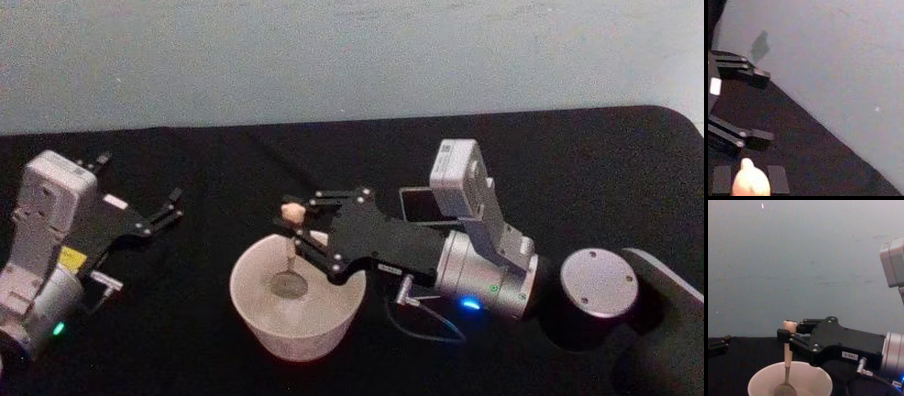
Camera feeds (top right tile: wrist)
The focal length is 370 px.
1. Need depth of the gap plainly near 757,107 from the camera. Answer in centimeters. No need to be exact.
63 centimeters
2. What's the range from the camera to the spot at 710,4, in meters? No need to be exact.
0.91 meters
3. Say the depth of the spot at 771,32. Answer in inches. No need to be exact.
30 inches
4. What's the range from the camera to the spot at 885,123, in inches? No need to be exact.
22 inches
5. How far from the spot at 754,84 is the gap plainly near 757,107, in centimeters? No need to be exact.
26 centimeters
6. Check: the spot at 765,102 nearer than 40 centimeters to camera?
No
